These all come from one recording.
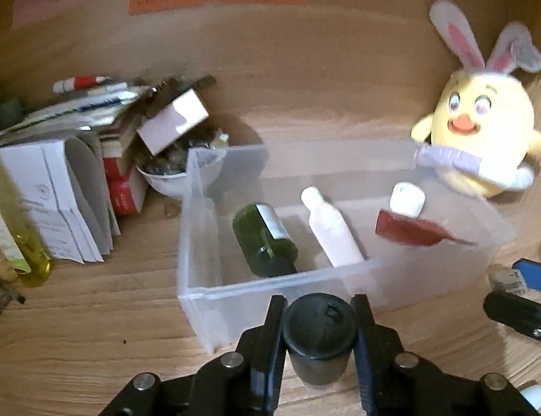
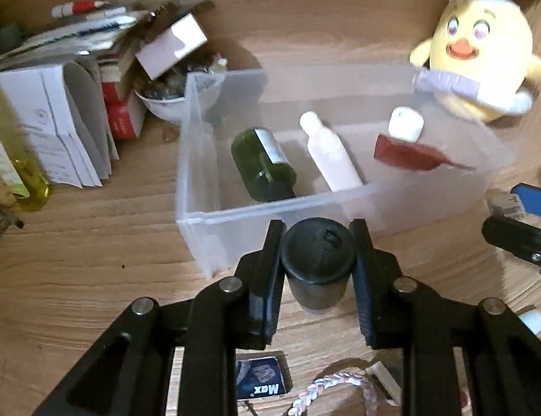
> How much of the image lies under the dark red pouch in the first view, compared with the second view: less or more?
Less.
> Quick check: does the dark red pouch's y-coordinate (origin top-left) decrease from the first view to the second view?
Yes.
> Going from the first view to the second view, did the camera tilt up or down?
Down.
